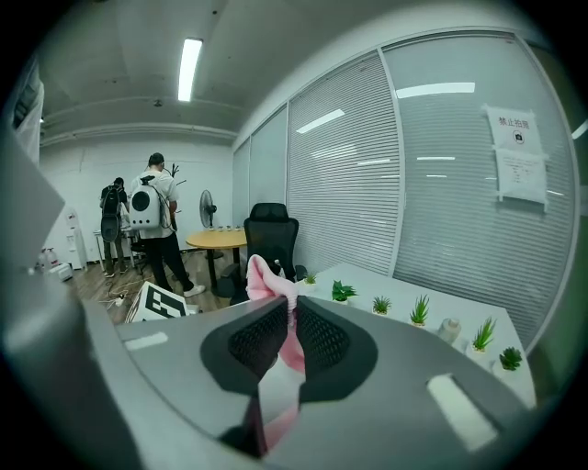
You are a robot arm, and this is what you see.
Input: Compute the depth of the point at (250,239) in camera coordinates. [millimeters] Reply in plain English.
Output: In camera coordinates, the point at (250,239) has a depth of 1267 millimeters.
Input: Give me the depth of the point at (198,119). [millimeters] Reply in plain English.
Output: From the viewpoint of this photo, the point at (198,119) is 2138 millimeters away.
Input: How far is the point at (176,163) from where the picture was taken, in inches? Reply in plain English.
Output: The point at (176,163) appears at a camera distance of 92.5 inches.
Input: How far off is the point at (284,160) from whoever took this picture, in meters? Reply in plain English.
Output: The camera is separated from the point at (284,160) by 1.456 meters.
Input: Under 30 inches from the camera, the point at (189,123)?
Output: No
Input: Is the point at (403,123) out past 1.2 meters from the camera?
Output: No
